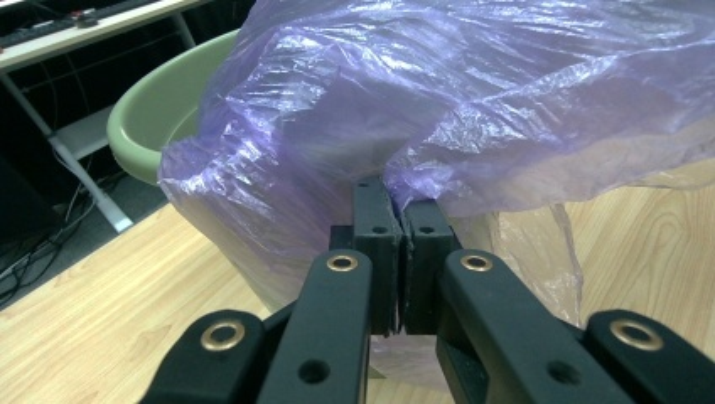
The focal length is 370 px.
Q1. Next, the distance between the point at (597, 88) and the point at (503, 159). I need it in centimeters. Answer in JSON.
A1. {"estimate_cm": 3.3}

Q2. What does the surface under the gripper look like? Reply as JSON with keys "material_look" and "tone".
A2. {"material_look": "wood grain", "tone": "light"}

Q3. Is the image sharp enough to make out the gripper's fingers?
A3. Yes, they're clear

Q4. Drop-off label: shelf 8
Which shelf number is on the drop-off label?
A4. The label says shelf 8.

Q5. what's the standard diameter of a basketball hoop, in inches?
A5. 18 inches

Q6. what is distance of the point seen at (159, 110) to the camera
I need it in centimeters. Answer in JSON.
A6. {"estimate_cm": 20.7}

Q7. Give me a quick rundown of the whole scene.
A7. A black gripper with brass-coloured rings at its joints is closed at the edge of a thin, translucent purple plastic bag over a light wood-look surface. A pale green rounded container sits behind on the left. Further back there's a white-legged desk with cables on the dark floor.

